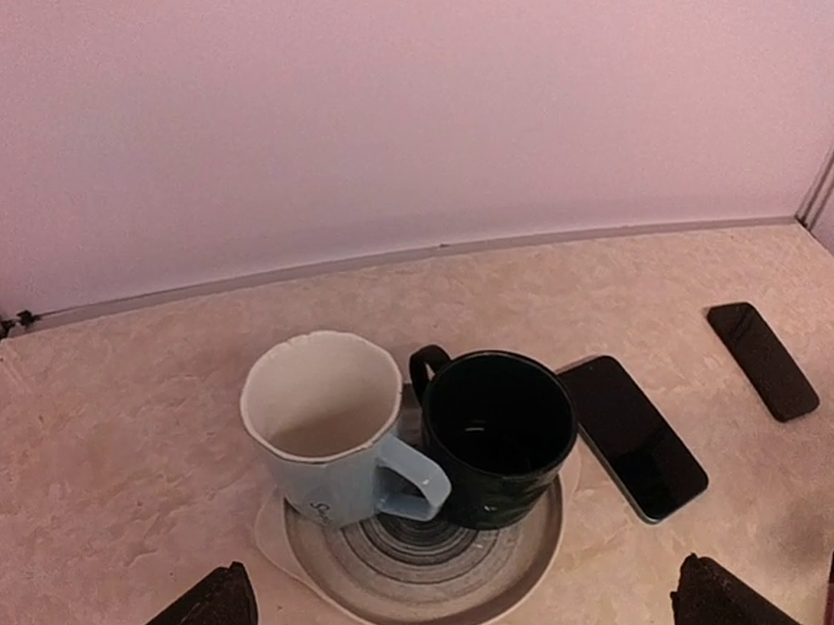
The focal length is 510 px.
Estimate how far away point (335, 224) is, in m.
0.502
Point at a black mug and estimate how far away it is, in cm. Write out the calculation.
Position in the image: (498, 413)
Edges: (485, 352), (514, 521)
Size in pixels = √((514 − 485)² + (521 − 352)²) = 171 px
Physical size ≈ 10.6 cm
Depth = focal length × physical size / size in pixels = 510 × 10.6 / 171 = 31.6 cm
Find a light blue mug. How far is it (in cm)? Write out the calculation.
Position in the image: (320, 395)
Edges: (294, 337), (373, 512)
Size in pixels = √((373 − 294)² + (512 − 337)²) = 192 px
Physical size ≈ 10.9 cm
Depth = focal length × physical size / size in pixels = 510 × 10.9 / 192 = 29.0 cm
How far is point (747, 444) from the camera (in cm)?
39.3
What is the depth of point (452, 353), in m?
0.437
